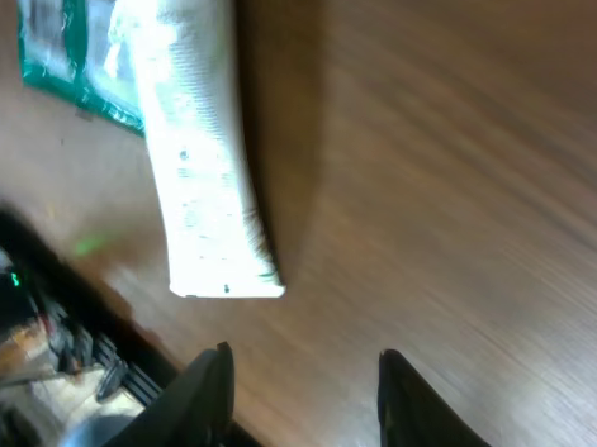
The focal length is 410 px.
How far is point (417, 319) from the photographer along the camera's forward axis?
9.12 inches

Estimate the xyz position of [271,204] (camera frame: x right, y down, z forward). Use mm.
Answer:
(-16, -12, 251)

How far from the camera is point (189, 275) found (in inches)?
10.58

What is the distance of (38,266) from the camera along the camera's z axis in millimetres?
420

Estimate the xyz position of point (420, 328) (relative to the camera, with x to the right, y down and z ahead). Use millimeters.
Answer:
(69, 60, 233)

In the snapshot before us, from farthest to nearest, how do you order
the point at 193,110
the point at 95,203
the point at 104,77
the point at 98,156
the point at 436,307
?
1. the point at 95,203
2. the point at 98,156
3. the point at 104,77
4. the point at 436,307
5. the point at 193,110

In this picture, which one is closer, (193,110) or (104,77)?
(193,110)

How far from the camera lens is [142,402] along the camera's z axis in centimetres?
41.3

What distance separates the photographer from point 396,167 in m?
0.202

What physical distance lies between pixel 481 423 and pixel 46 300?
39.8 centimetres

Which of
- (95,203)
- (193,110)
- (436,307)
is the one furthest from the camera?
(95,203)

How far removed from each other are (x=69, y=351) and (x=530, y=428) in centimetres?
40.2

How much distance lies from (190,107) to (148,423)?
166mm

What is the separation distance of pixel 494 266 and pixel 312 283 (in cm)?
10.7

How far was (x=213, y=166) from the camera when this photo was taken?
8.55 inches

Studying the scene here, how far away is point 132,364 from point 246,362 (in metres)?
0.137

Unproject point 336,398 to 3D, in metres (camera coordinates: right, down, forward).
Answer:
(0.027, 0.125, 0.293)

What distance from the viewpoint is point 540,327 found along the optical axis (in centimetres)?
19.7

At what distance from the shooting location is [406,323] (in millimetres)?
236

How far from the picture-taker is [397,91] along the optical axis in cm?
18.7

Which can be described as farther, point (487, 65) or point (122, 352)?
point (122, 352)

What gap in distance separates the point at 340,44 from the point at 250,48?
5.1 cm

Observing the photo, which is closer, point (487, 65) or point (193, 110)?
point (487, 65)
